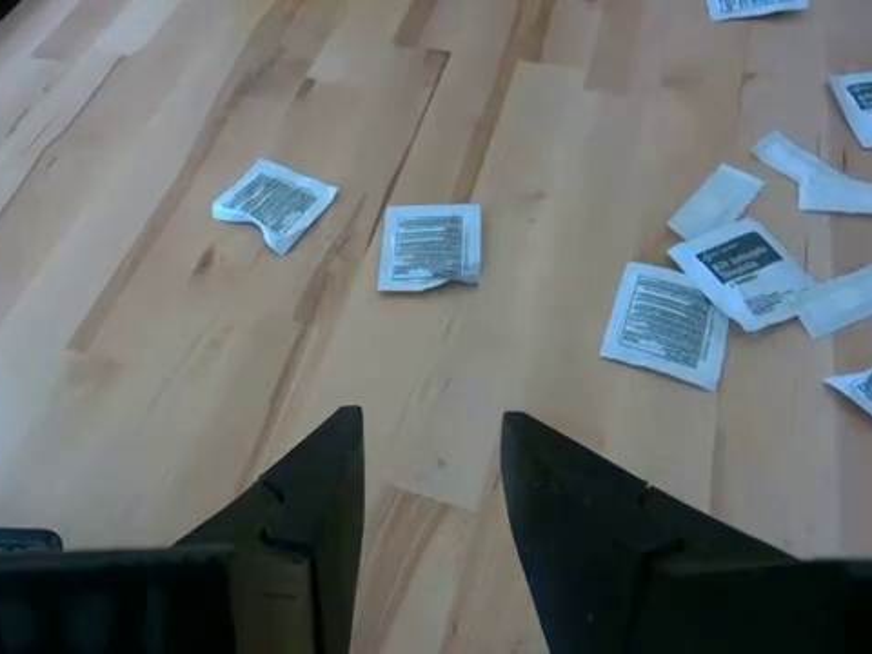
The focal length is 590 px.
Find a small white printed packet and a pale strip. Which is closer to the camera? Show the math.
Small white printed packet: pixel (277, 200), depth ≈ 33.0 cm
Pale strip: pixel (862, 293), depth ≈ 26.8 cm
Compare the depths: 26.8 < 33.0
Closer to the camera: pale strip
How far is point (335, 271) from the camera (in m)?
0.30
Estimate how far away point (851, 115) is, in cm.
32.1
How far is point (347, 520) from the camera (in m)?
0.08
